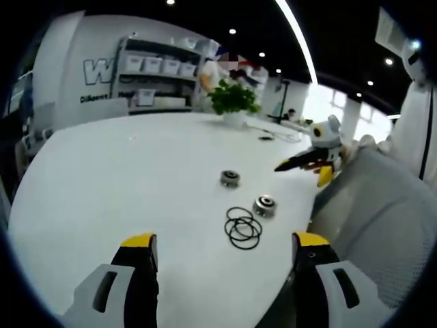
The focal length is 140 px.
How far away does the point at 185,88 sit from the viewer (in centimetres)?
266.5

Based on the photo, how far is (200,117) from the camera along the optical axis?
1121 mm

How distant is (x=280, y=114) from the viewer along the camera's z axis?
6.877ft

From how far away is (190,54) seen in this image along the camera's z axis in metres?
1.994

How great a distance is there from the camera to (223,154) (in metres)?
0.456

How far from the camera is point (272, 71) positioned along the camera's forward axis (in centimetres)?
423.8

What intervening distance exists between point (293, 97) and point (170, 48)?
14.141 feet

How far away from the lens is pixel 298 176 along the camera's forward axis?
40.8cm

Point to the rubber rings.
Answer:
[244, 229]

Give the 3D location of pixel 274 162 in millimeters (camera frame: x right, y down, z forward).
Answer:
(181, -18, 479)

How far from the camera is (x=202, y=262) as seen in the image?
143mm

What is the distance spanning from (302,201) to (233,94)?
2.442 ft

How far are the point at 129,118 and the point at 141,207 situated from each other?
2.854 ft

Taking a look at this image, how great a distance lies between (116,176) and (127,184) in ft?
0.150

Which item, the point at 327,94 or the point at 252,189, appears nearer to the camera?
the point at 252,189

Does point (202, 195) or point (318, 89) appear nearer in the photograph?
point (202, 195)

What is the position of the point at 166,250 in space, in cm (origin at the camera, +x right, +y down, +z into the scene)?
(-6.9, 10.2, 14.7)

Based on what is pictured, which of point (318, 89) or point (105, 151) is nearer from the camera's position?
point (105, 151)
